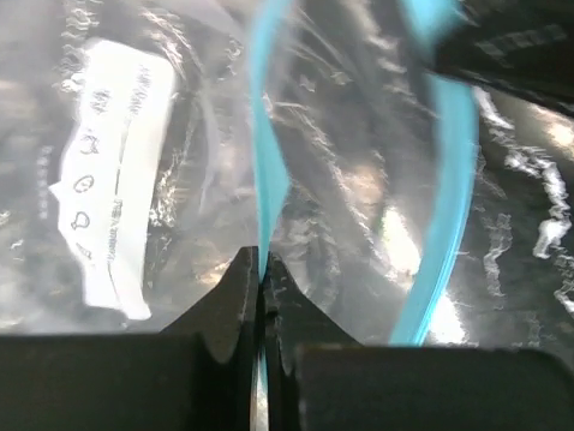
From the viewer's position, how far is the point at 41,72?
0.265 metres

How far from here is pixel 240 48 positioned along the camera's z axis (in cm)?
25.6

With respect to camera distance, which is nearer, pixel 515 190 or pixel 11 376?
pixel 11 376

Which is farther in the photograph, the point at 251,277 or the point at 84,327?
the point at 84,327

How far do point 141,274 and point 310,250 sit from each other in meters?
0.098

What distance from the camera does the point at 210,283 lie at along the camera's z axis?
264 mm

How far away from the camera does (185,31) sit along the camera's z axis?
0.258 meters

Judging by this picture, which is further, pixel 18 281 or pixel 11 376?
pixel 18 281

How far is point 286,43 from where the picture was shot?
10.01 inches

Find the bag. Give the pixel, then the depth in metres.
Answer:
[160, 126], 0.261 metres

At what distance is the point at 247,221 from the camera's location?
260mm

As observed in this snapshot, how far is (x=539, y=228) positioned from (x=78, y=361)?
0.862 ft

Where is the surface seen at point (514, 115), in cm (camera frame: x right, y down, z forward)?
(12.0, -5.3, 24.8)

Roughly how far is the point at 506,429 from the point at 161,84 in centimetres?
25.9

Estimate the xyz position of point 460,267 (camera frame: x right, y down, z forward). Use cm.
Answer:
(9.3, 2.8, 25.4)

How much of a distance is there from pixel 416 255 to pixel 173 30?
18.3cm

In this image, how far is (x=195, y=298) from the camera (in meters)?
0.265

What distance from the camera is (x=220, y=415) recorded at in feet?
0.170
